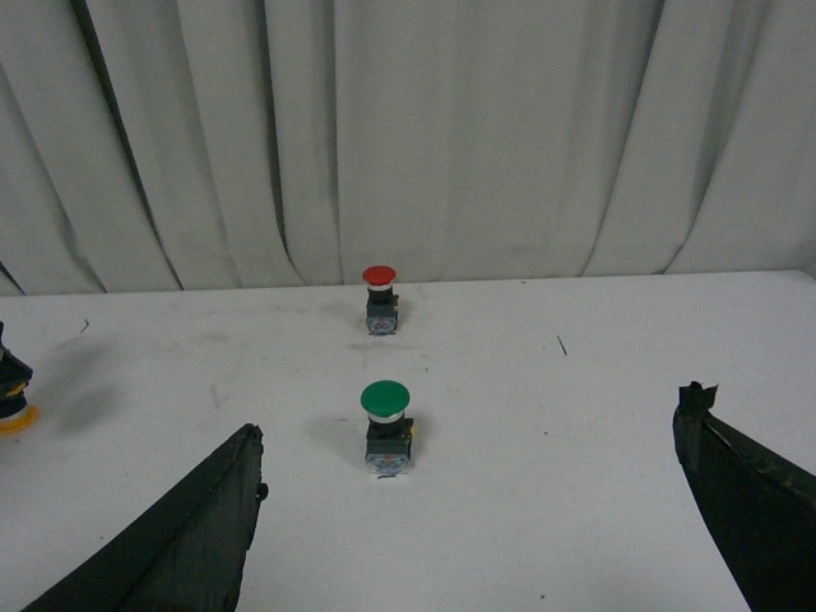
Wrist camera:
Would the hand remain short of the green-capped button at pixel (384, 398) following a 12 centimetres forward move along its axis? yes
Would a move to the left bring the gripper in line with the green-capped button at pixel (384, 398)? yes
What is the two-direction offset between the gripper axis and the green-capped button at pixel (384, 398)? left by 2.8 centimetres, down by 18.4 centimetres
